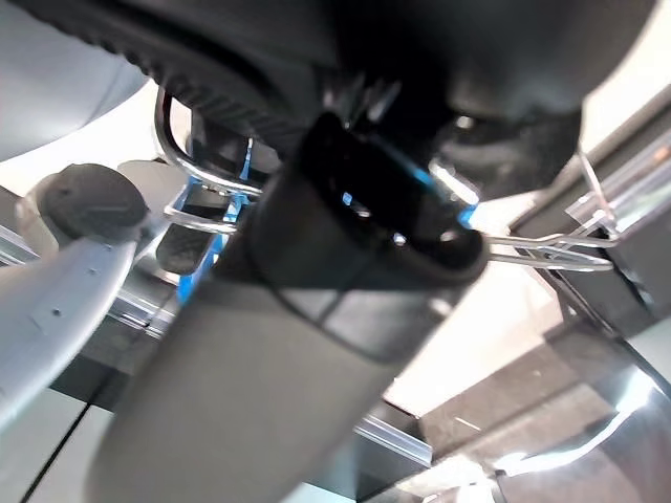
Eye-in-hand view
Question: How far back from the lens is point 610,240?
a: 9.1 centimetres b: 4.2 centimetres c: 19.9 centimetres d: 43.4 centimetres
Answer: d: 43.4 centimetres

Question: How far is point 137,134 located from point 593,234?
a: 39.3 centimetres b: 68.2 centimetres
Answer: b: 68.2 centimetres

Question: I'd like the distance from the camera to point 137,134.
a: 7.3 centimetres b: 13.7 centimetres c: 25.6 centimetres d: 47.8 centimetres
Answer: d: 47.8 centimetres

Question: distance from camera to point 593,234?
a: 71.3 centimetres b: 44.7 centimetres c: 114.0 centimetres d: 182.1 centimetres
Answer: b: 44.7 centimetres

